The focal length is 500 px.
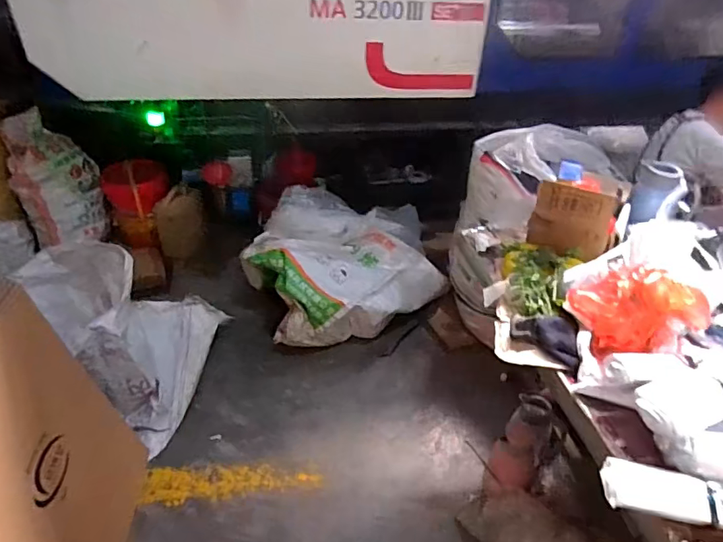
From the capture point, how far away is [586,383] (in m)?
1.01

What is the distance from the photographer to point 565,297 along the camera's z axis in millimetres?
1137

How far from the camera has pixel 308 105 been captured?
2.59 meters

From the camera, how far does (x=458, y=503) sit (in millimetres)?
1584

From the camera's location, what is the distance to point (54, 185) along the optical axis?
2.52 metres

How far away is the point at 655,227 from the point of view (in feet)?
3.85

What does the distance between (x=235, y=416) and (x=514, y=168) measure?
1367 mm

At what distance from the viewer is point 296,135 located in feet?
8.75

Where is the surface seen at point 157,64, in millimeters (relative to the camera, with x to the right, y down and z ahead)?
(-857, -868, 2105)

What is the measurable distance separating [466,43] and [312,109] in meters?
0.91

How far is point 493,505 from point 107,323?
4.543 feet

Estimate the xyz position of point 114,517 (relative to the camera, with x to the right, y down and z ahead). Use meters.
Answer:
(-0.703, 0.704, 1.423)

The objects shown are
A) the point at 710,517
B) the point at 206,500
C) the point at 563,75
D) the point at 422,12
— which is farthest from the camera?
the point at 563,75

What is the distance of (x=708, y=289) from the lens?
117.1 centimetres

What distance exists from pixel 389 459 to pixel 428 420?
8.66 inches

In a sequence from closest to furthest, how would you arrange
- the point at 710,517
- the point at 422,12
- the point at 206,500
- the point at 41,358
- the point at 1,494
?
1. the point at 710,517
2. the point at 1,494
3. the point at 41,358
4. the point at 206,500
5. the point at 422,12

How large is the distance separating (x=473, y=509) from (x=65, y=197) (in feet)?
7.75

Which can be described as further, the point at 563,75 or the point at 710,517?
the point at 563,75

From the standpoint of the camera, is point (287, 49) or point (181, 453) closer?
point (181, 453)

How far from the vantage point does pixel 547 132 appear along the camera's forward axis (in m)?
1.99

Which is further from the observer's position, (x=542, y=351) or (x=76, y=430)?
(x=76, y=430)

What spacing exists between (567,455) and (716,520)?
0.86m

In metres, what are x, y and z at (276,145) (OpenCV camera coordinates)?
(-0.456, -0.677, 2.695)
